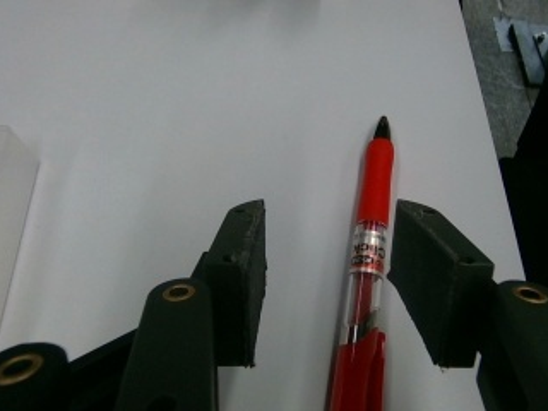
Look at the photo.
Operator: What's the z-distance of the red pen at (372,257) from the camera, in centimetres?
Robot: Roughly 12 centimetres.
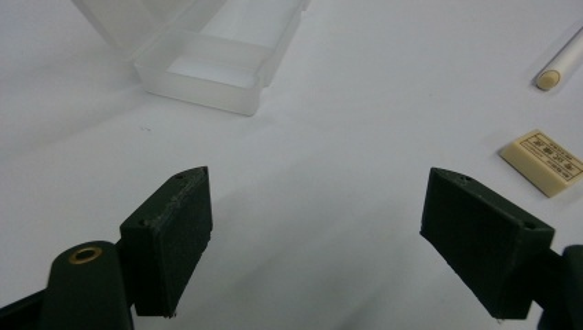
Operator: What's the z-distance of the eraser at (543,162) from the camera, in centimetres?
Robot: Roughly 15 centimetres.
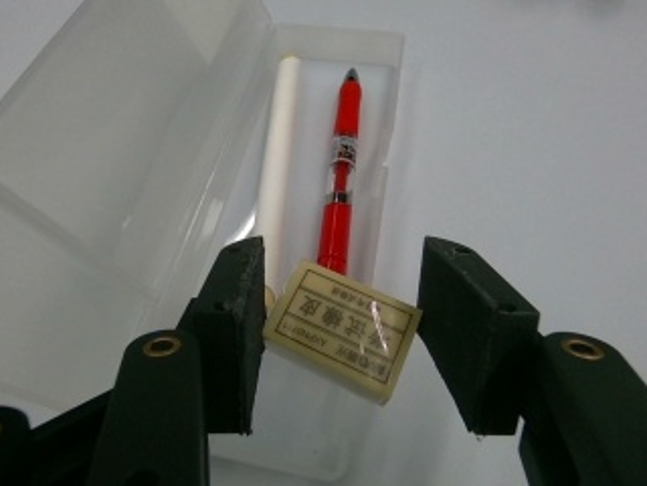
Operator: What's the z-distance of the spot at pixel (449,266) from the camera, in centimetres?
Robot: Roughly 9 centimetres.
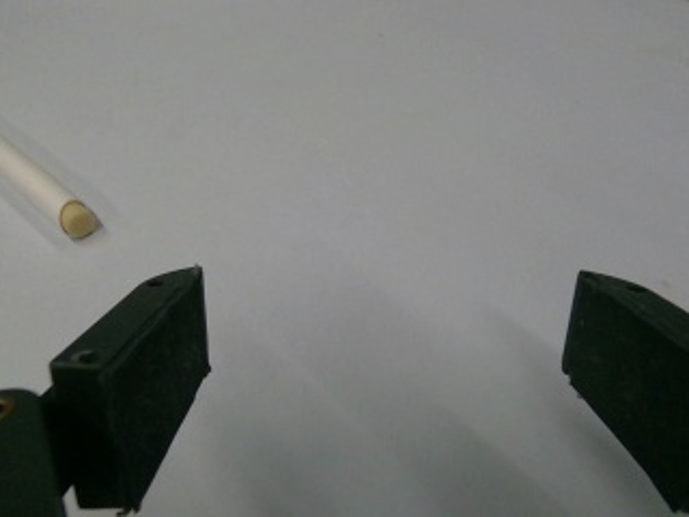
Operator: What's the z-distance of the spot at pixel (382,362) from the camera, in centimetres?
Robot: Roughly 13 centimetres.
